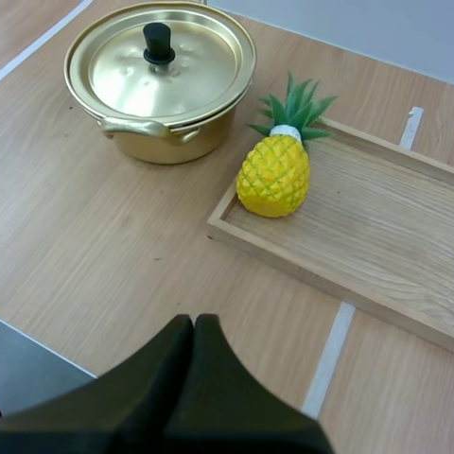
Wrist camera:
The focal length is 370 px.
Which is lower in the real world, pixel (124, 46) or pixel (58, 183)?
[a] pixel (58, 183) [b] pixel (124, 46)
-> a
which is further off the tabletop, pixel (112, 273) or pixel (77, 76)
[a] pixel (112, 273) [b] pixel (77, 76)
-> b
